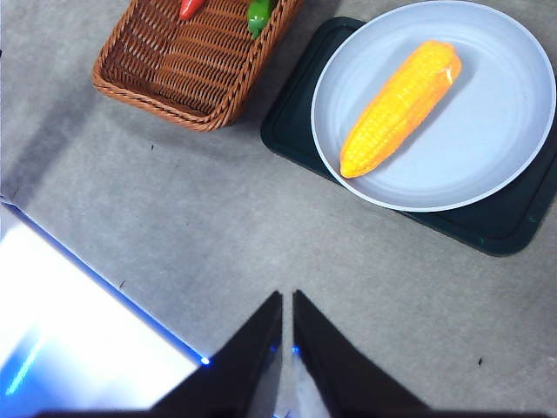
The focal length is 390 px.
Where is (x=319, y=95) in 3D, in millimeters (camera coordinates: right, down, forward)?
(33, -109, 379)

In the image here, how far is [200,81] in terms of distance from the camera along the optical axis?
0.45 m

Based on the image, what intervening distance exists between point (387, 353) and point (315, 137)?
0.20m

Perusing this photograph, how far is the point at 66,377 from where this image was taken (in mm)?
409

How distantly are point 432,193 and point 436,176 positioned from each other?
0.057ft

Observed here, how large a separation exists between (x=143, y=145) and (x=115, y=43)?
0.12 metres

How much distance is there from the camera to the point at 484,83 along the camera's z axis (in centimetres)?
35.1

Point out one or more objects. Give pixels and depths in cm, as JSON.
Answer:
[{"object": "light-blue plate", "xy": [514, 148], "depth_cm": 32.2}, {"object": "corn", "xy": [398, 108], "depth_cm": 32.7}]

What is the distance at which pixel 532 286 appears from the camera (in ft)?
1.00

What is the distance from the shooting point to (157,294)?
0.41 metres

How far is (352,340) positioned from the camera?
33.4 cm

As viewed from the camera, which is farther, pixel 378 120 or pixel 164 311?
pixel 164 311

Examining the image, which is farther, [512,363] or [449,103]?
[449,103]

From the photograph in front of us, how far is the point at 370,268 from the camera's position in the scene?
1.134 feet

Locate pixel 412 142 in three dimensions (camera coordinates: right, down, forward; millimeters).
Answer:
(116, -59, 358)

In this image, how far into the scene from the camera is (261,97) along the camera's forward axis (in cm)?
43.3

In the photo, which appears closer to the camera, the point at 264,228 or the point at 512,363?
the point at 512,363
